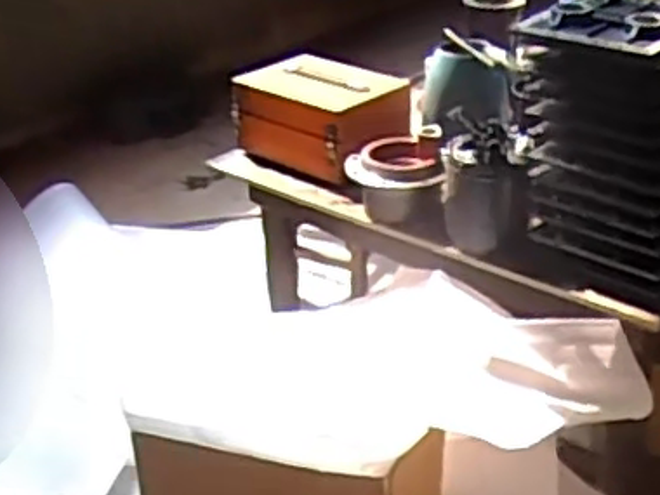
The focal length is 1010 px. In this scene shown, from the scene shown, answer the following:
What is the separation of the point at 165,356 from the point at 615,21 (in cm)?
145.2

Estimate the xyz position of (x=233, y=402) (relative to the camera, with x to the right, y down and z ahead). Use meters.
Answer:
(-0.129, 0.207, 1.399)

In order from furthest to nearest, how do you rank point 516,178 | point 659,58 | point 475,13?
point 475,13
point 516,178
point 659,58

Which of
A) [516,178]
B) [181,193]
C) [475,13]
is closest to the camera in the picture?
[516,178]

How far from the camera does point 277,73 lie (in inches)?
69.28

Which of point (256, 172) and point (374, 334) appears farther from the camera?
point (256, 172)

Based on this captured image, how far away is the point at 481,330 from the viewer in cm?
146.9

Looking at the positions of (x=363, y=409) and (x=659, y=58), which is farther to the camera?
(x=363, y=409)

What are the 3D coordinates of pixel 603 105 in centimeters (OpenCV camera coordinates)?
(36.8, -19.1, 133.0)

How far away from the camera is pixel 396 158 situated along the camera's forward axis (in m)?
1.593

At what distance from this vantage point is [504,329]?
1453 mm

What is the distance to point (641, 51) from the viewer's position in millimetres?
1256

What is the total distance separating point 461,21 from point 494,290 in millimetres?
660

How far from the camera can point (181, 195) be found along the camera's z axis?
2.912 m

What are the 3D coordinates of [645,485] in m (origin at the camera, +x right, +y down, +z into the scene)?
(0.560, 0.422, 1.804)

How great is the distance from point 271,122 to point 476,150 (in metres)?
0.448

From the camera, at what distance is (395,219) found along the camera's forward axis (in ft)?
5.114

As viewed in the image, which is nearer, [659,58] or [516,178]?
[659,58]

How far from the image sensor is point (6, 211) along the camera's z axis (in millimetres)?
2196

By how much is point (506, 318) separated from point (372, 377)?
209 millimetres

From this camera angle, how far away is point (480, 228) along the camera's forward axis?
1.471 metres

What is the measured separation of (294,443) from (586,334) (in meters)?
0.425

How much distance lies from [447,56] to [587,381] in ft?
2.024
